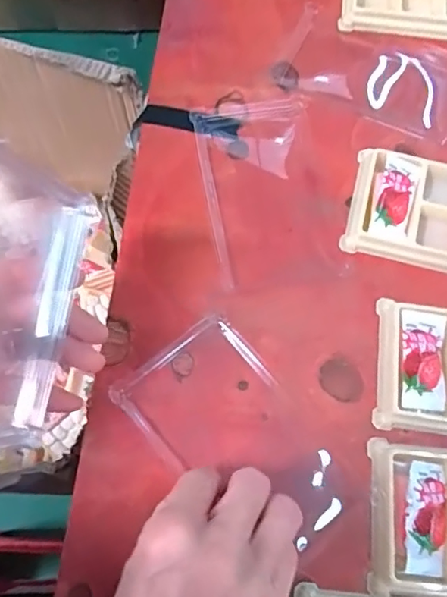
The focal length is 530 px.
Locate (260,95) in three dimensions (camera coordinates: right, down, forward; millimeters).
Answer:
(26, -145, 396)

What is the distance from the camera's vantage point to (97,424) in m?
0.292

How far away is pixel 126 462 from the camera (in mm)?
288

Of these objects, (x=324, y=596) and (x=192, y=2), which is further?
(x=192, y=2)

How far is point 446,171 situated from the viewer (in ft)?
1.196

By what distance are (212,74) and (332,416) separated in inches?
10.26

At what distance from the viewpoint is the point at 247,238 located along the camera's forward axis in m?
0.344

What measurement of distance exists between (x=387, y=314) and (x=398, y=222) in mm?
64

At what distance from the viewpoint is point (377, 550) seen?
269 mm

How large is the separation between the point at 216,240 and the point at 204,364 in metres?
0.083

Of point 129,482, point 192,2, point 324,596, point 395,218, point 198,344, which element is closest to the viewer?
point 324,596

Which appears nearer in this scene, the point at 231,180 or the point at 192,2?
the point at 231,180

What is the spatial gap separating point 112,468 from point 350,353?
0.154 meters

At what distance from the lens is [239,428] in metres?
0.298

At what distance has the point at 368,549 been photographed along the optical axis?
27.5 cm

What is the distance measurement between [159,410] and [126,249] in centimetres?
10.6

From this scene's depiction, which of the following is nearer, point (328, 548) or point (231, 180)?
point (328, 548)

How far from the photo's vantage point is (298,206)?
0.359 m

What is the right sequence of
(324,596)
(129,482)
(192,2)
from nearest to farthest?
(324,596), (129,482), (192,2)

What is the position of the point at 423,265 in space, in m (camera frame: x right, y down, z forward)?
(0.128, -0.020, 0.342)

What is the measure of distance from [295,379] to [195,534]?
0.412ft

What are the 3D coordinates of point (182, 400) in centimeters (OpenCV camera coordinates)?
(-2.4, 5.9, 30.3)

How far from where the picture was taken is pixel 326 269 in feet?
1.106
